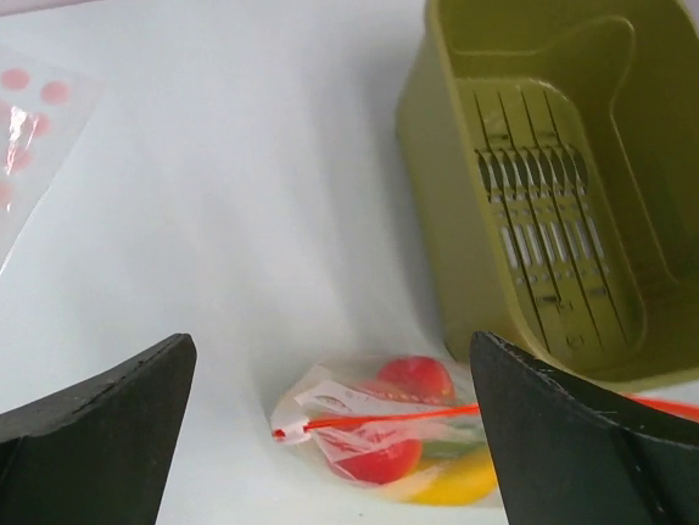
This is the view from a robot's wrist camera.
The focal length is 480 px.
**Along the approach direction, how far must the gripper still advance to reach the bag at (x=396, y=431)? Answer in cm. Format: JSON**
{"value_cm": 4.7}

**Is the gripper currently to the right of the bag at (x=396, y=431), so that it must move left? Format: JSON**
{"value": false}

